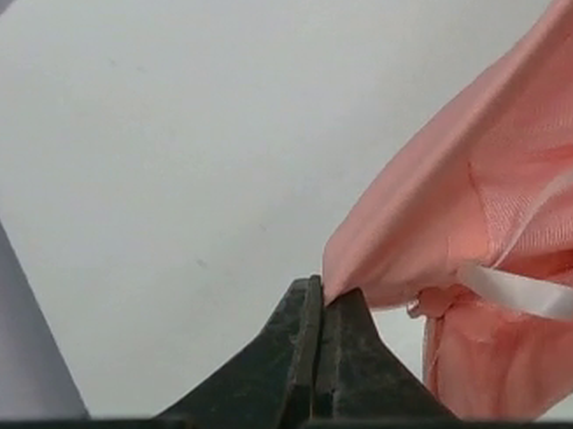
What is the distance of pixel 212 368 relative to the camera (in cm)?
48.5

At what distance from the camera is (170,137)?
519 millimetres

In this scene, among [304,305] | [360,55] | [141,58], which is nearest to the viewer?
[304,305]

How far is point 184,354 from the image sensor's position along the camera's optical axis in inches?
19.59

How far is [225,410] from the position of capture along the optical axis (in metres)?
0.080

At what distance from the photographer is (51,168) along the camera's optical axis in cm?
58.0

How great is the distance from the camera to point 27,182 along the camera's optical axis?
0.594m

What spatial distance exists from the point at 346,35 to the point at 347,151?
7.7 cm

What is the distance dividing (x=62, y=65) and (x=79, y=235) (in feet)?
0.468

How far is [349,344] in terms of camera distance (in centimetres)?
10.3

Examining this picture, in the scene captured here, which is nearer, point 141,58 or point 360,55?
point 360,55

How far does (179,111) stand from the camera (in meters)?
0.516

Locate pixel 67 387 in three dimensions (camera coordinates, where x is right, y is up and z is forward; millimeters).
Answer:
(-172, -137, 559)

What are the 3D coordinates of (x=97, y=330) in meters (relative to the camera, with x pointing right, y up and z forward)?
(-0.144, -0.089, 0.541)

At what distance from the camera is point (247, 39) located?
19.26 inches

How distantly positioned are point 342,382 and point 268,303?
14.94 inches

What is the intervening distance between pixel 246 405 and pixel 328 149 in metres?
0.376

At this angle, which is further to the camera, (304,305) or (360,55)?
(360,55)

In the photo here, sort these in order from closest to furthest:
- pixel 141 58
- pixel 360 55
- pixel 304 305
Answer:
pixel 304 305, pixel 360 55, pixel 141 58

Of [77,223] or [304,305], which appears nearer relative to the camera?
[304,305]

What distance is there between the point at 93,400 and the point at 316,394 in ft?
1.610

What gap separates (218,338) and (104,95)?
21.6cm

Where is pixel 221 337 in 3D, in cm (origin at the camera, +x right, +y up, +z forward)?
(-4.4, -8.5, 48.3)
